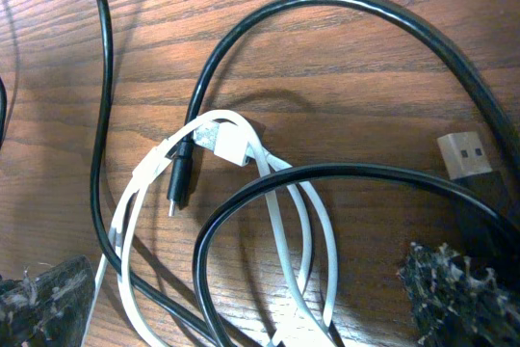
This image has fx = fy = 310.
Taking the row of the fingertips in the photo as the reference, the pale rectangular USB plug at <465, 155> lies above it.
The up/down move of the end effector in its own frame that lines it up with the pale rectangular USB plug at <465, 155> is 37mm up.
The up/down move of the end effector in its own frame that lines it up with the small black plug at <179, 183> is 13mm up.
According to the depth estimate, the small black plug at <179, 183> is 130mm from the camera.
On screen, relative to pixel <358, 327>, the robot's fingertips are higher.
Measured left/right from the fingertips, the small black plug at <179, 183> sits 26mm left.
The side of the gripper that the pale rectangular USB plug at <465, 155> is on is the right.
